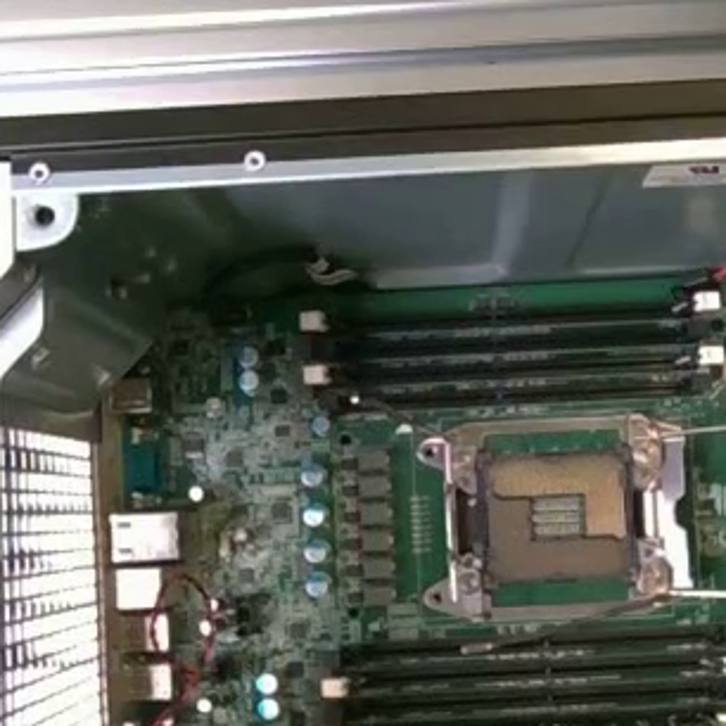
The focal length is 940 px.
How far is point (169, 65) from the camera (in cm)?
38.9
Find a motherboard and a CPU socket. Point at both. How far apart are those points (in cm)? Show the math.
Motherboard: at (456, 549), depth ≈ 35.5 cm
CPU socket: at (565, 527), depth ≈ 35.6 cm
Gap across the image ≈ 4.2 cm
Depth gap = 35.6 − 35.5 = 0.1 cm
Distance = √(gap across the image² + depth gap²) = √(4.2² + 0.1²) = 4.2 cm
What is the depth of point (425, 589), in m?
0.357
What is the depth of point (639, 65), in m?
0.388
